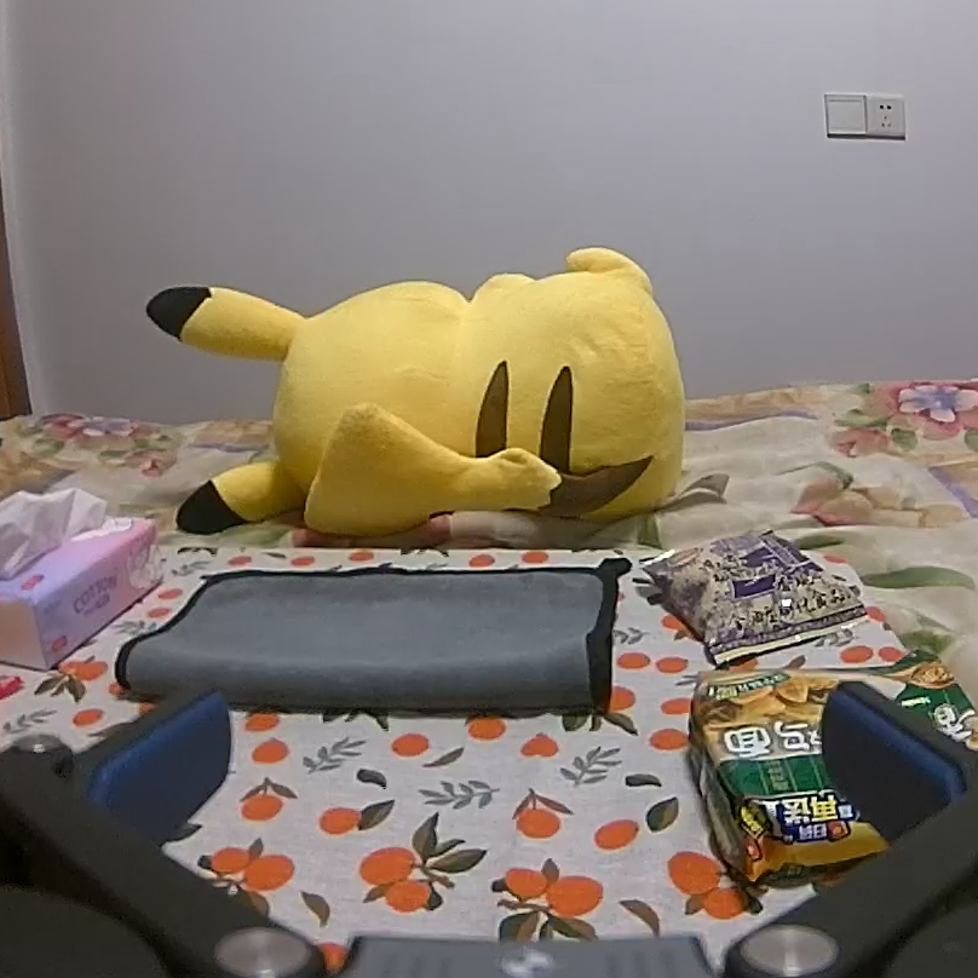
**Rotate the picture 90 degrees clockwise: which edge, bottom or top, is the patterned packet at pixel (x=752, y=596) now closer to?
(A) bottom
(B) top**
(A)

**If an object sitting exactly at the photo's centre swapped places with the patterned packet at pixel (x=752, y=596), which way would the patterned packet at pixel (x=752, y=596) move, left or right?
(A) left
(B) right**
(A)

